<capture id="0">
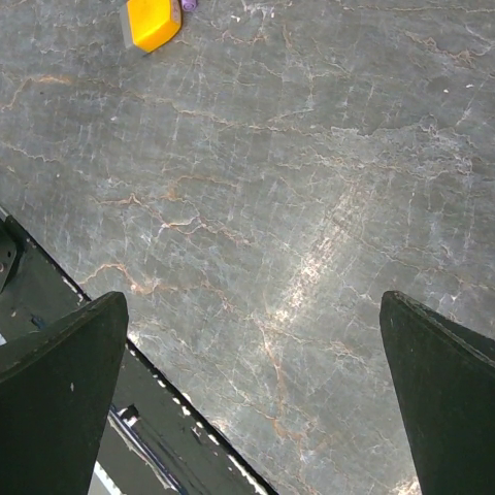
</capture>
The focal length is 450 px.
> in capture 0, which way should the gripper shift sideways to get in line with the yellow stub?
left
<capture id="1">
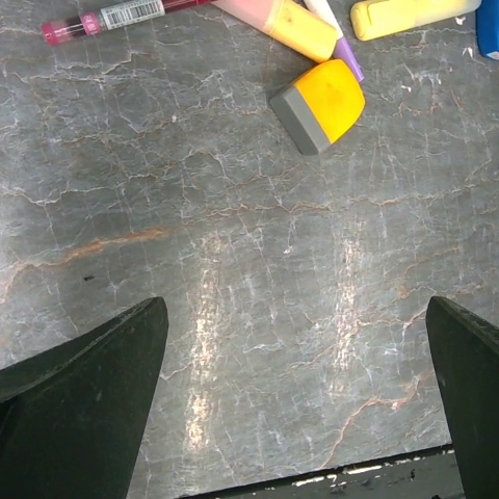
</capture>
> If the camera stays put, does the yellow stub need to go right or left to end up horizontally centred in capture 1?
left
